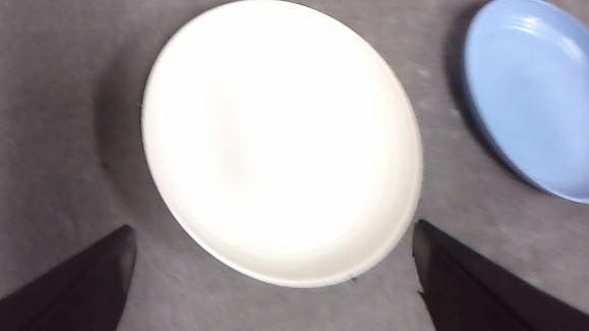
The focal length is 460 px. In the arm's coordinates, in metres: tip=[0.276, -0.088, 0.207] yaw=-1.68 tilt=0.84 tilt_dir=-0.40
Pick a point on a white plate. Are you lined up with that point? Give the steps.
White plate: pixel (281, 140)
Spot straight below the gripper: (185, 296)
Offset right in the image ≈ 0.062 m
Offset up in the image ≈ 0.110 m
Image right, in the arm's axes = (cos(yaw), sin(yaw)) = (cos(-1.68), sin(-1.68)) = (-0.109, -0.994)
Image up, in the arm's axes = (-sin(yaw), cos(yaw)) = (0.994, -0.109)
Move = offset right × image right + offset up × image up = 0.062 × (-0.109, -0.994) + 0.110 × (0.994, -0.109) = (0.103, -0.074) m
New position = tip + move = (0.276, -0.088) + (0.103, -0.074) = (0.379, -0.162) m
Length of the move = √(0.103² + (-0.074)²) = 0.127 m
Lined up (within 0.02 m)? 0.127 ≥ 0.02, so no
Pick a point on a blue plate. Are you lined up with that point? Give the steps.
Blue plate: pixel (534, 95)
Spot straight below the gripper: (185, 296)
Offset right in the image ≈ 0.319 m
Offset up in the image ≈ 0.188 m
Image right, in the arm's axes = (cos(yaw), sin(yaw)) = (cos(-1.68), sin(-1.68)) = (-0.109, -0.994)
Image up, in the arm's axes = (-sin(yaw), cos(yaw)) = (0.994, -0.109)
Move = offset right × image right + offset up × image up = 0.319 × (-0.109, -0.994) + 0.188 × (0.994, -0.109) = (0.152, -0.338) m
New position = tip + move = (0.276, -0.088) + (0.152, -0.338) = (0.428, -0.426) m
Length of the move = √(0.152² + (-0.338)²) = 0.371 m
Lined up (within 0.02 m)? 0.371 ≥ 0.02, so no
